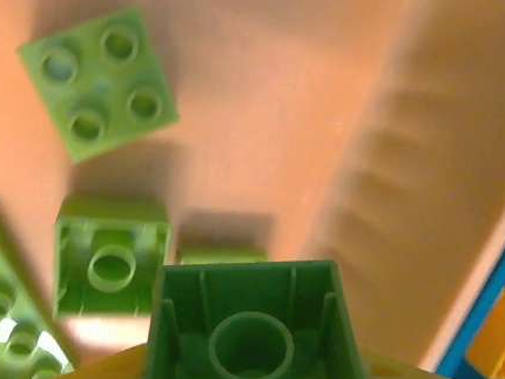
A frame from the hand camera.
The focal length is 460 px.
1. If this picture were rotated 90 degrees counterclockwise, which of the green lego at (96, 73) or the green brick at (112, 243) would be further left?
the green lego
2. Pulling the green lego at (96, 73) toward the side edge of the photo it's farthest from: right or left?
right
